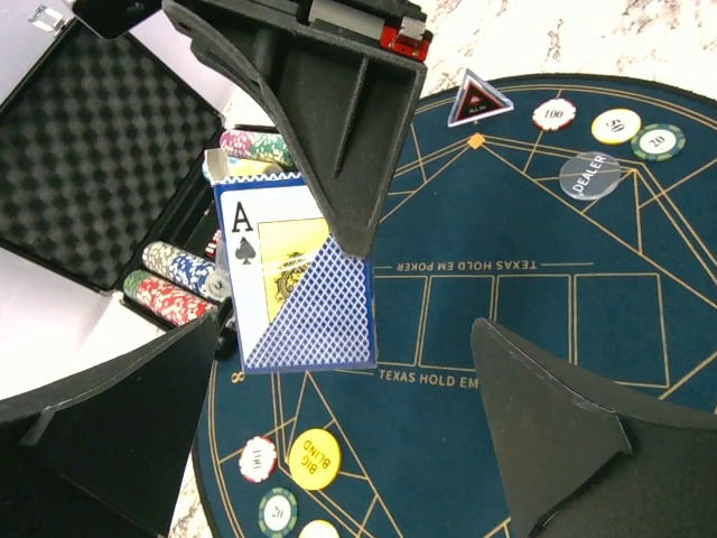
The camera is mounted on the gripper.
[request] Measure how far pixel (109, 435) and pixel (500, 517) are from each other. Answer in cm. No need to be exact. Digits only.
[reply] 31
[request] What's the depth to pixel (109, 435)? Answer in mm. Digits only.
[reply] 87
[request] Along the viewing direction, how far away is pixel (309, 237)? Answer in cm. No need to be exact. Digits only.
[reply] 20
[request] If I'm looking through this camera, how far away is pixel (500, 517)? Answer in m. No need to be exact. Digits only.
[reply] 0.31
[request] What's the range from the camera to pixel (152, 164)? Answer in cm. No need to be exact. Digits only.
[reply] 59
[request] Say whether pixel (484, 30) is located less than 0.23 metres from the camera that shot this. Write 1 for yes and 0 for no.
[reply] 0
